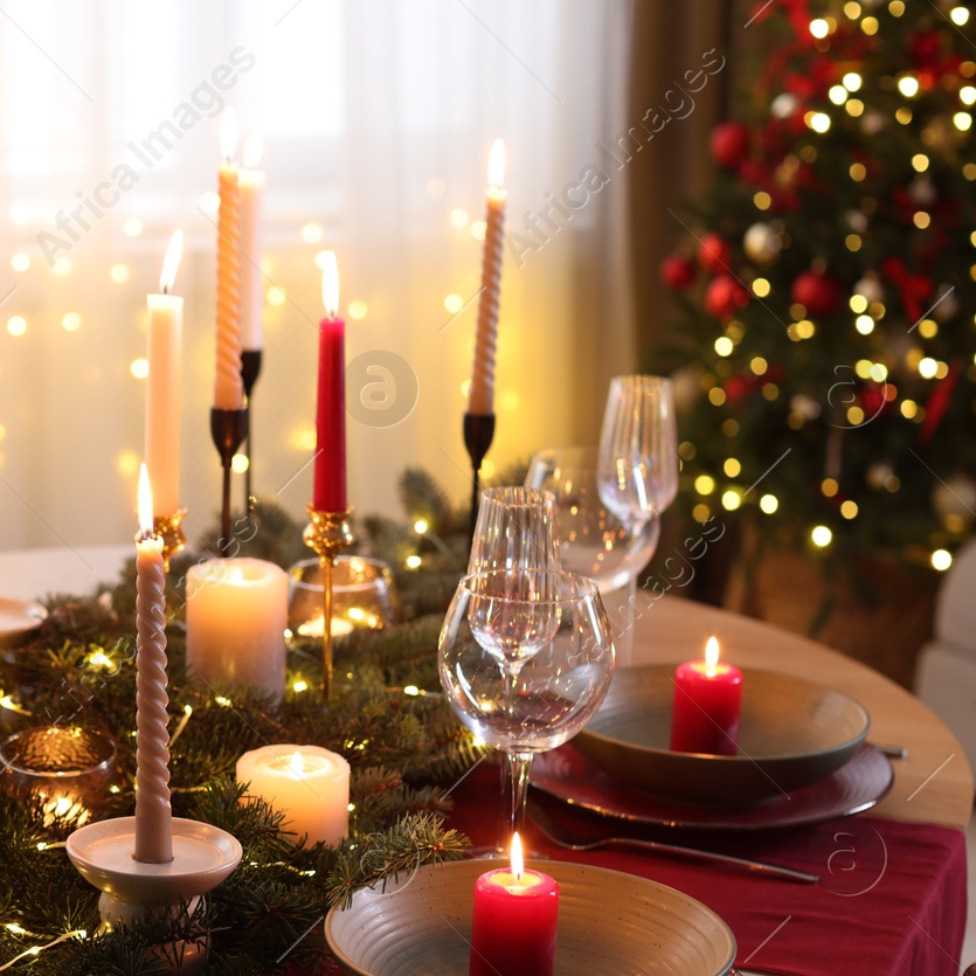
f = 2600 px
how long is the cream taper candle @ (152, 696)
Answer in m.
0.22 m

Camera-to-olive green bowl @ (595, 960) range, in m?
1.53 m

